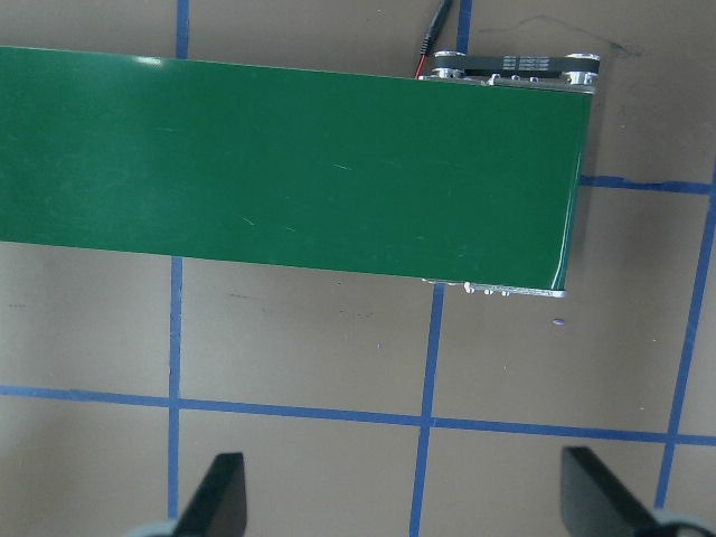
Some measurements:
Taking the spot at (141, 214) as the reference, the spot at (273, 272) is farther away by 75 mm.
